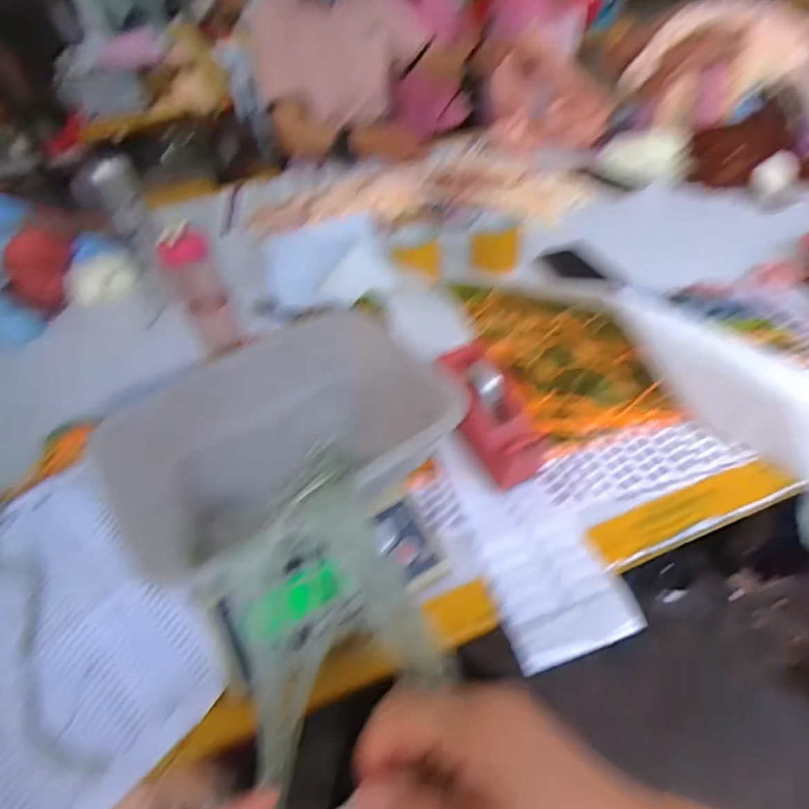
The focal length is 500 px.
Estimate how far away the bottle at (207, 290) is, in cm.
68.5
